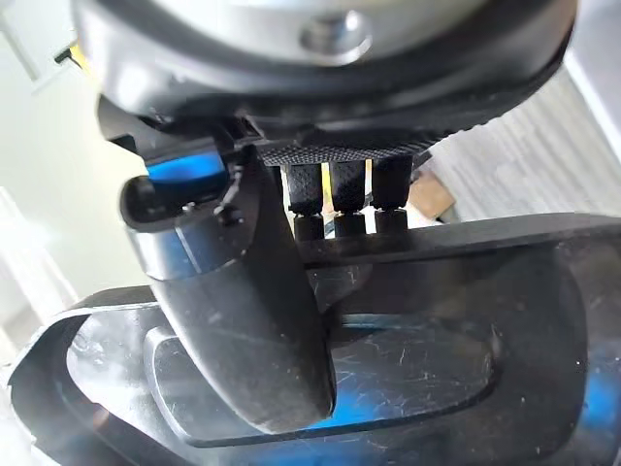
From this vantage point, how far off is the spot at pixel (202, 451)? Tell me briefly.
About 15.1 centimeters from the camera.
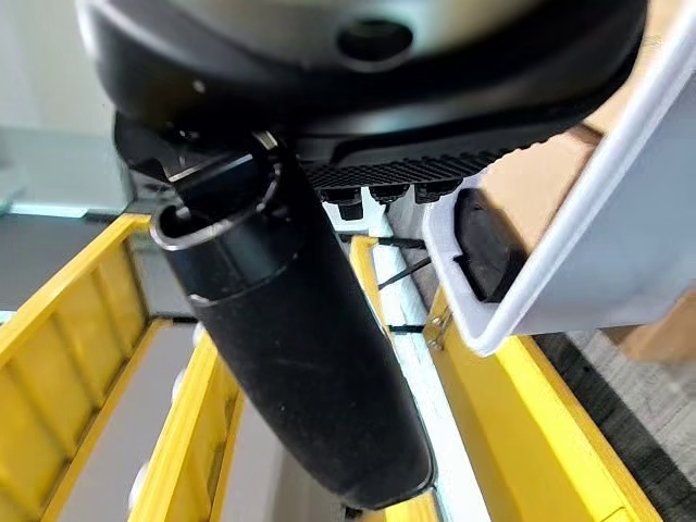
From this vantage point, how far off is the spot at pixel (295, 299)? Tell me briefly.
About 6.2 centimeters from the camera.
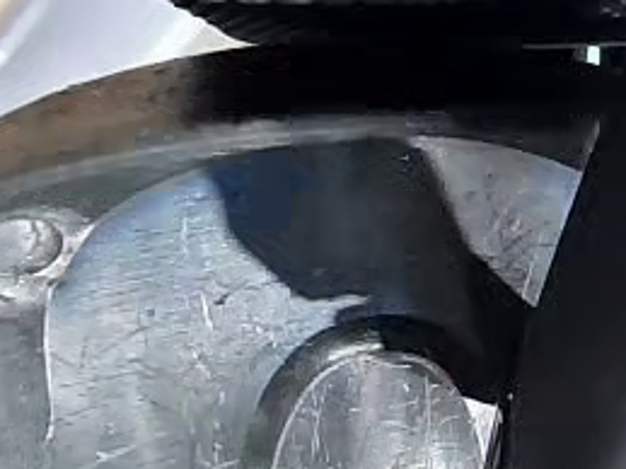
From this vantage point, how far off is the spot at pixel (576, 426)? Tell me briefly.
About 8.3 centimeters from the camera.
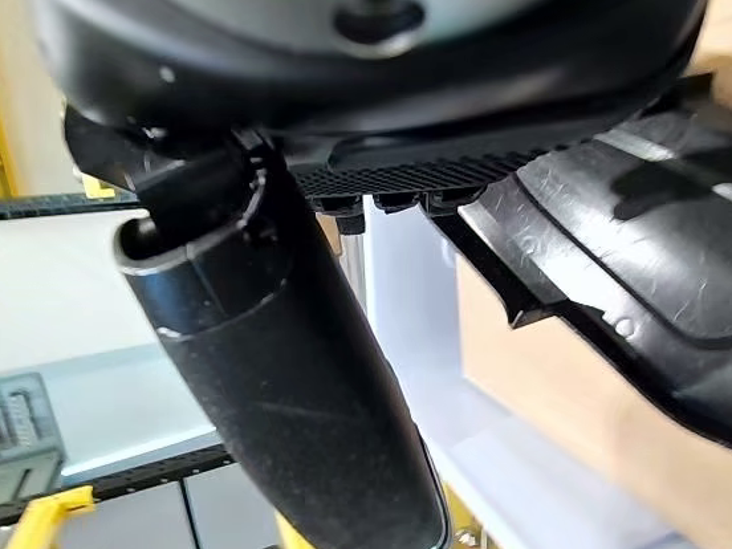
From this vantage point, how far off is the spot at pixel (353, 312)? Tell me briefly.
About 7.0 centimeters from the camera.
